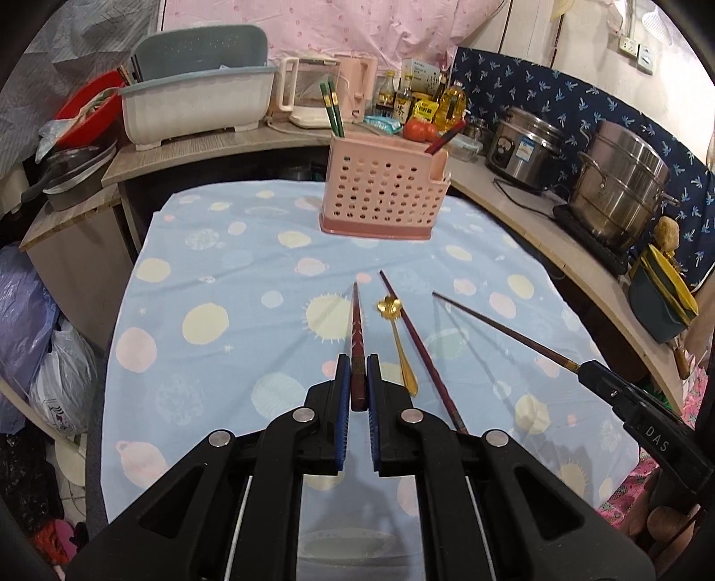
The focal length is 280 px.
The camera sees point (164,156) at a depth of 42 cm.
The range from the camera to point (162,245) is 31 cm.
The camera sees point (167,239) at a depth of 32 cm.
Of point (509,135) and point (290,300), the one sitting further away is point (509,135).
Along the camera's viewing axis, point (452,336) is 30 cm out.
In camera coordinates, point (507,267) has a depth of 43 cm.
